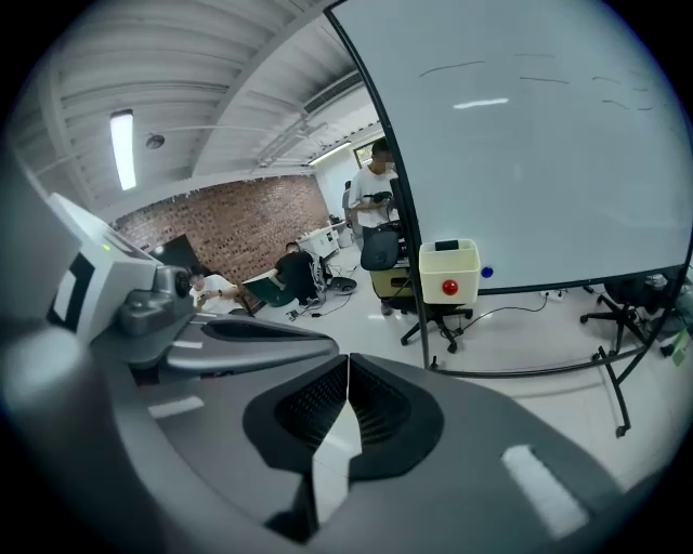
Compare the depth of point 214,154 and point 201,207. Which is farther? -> Point 201,207.
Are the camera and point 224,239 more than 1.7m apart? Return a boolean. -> True
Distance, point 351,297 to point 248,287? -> 1.75m.
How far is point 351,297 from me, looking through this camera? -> 2.22m.
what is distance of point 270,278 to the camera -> 2.37m.
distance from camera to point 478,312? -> 1.24m.
